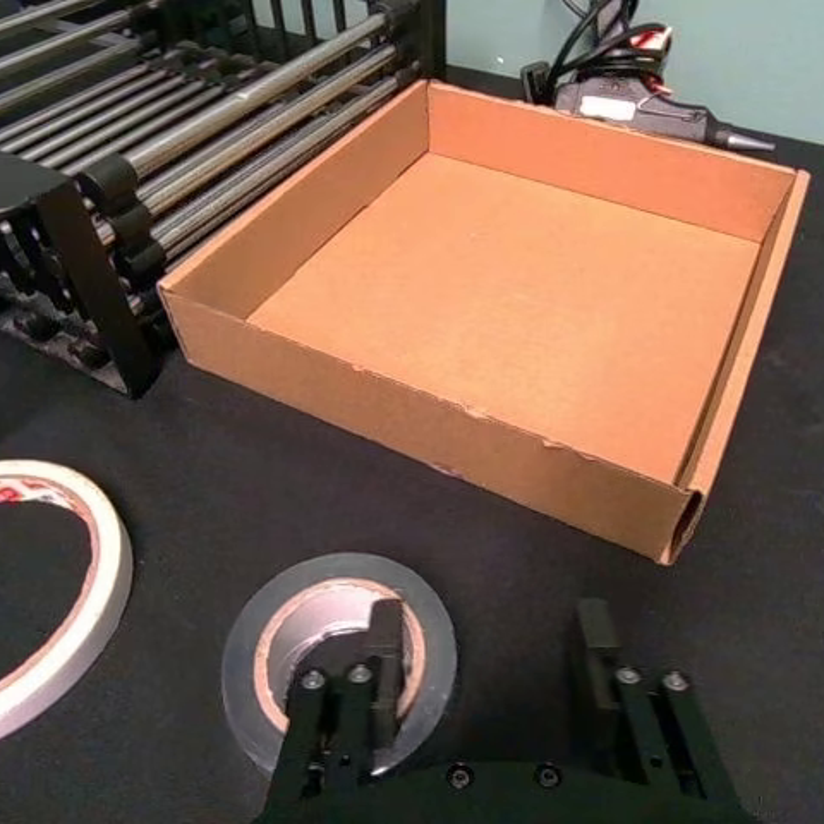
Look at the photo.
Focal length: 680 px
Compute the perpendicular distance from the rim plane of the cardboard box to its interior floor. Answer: 37 mm
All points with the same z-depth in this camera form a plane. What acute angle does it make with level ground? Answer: 42°
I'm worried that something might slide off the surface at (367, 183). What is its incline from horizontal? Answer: 89°
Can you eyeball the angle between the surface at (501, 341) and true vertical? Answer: 90°
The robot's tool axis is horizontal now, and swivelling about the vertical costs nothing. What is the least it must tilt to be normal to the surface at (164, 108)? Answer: 89°
